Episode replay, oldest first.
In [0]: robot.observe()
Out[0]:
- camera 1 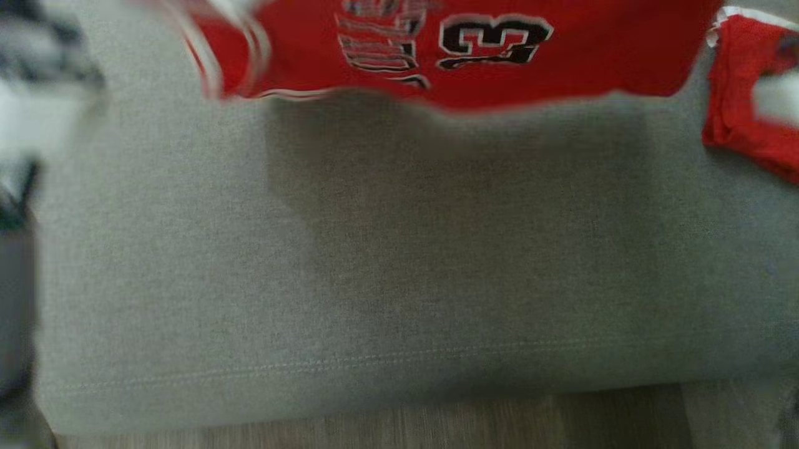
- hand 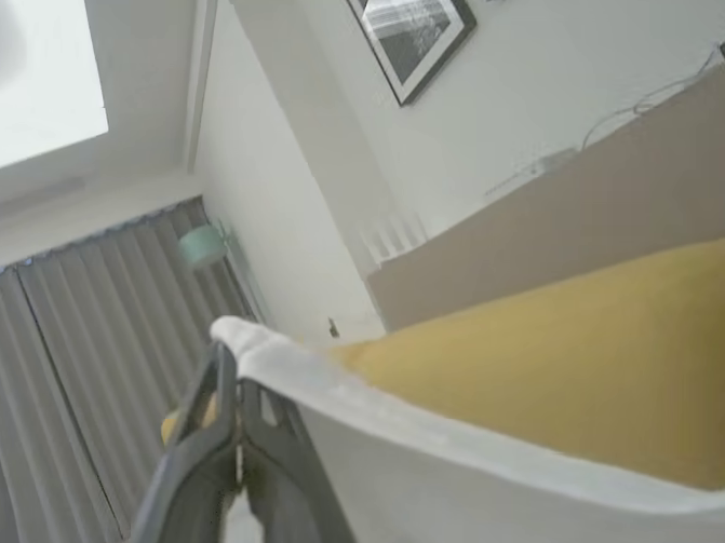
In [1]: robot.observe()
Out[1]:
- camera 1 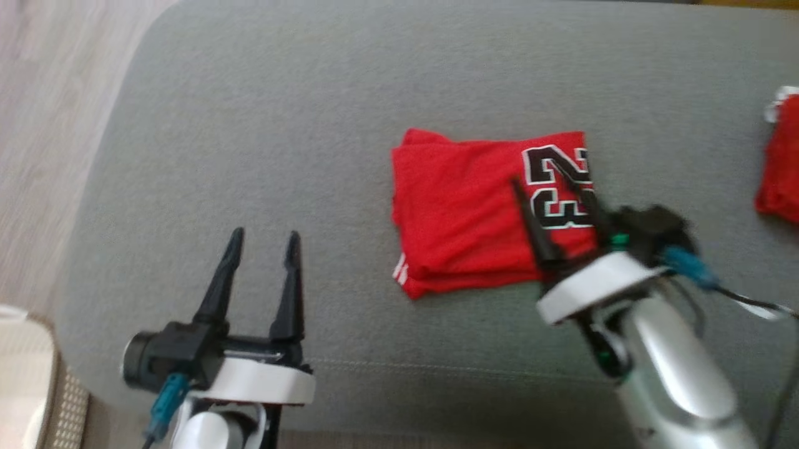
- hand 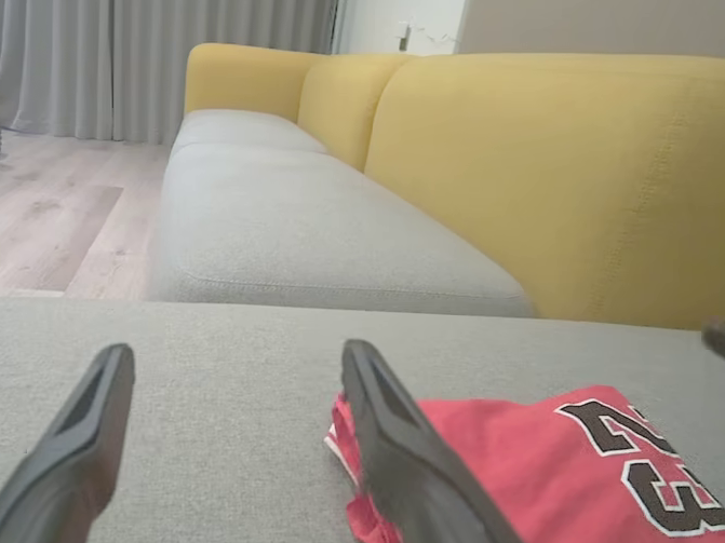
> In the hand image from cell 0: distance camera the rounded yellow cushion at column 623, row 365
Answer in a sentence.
Along the camera's viewing axis, the rounded yellow cushion at column 623, row 365 is 0.77 m out.
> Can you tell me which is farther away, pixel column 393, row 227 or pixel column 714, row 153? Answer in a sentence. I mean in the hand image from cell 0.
Ranking pixel column 393, row 227 and pixel column 714, row 153 by depth, the farther comes out as pixel column 393, row 227.
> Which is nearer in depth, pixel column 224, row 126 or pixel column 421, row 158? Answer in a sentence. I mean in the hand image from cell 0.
Looking at pixel column 224, row 126 and pixel column 421, row 158, the camera sits closer to pixel column 421, row 158.
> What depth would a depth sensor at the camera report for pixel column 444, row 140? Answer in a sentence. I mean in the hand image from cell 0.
The z-distance from the camera to pixel column 444, row 140 is 1.83 m.
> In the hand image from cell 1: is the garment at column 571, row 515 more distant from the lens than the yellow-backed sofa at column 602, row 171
no
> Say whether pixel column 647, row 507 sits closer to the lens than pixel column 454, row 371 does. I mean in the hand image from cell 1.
yes
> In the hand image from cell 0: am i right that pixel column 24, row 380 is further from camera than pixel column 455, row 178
yes
